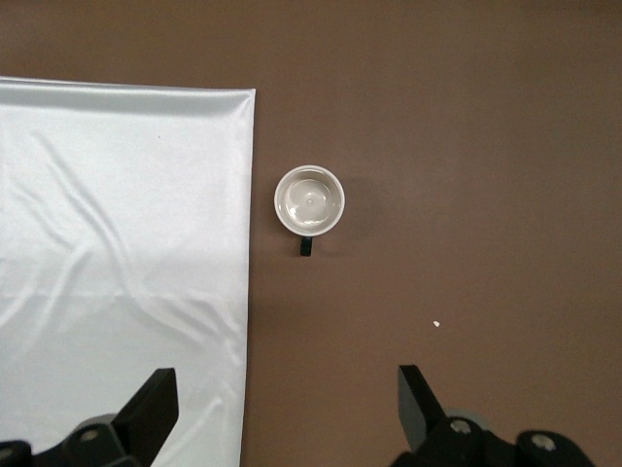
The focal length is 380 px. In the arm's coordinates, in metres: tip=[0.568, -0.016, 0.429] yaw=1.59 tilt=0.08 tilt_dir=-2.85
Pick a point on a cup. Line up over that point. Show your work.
Cup: at (309, 197)
Going straight down, the gripper lands at: (309, 262)
Error right in the image ≈ 0.000 m
Error up in the image ≈ 0.102 m
Image right, in the arm's axes = (cos(yaw), sin(yaw)) = (cos(1.59), sin(1.59)) = (-0.019, 1.000)
Image up, in the arm's axes = (-sin(yaw), cos(yaw)) = (-1.000, -0.019)
Move = error right · image right + error up · image up = 0.000 · (-0.019, 1.000) + 0.102 · (-1.000, -0.019) = (-0.102, -0.002) m
Goal = tip + move = (0.568, -0.016) + (-0.102, -0.002) = (0.466, -0.018) m
Length of the move = √((-0.102)² + (-0.002)²) = 0.102 m
Already lined up (within 0.02 m)? 0.102 ≥ 0.02, so no
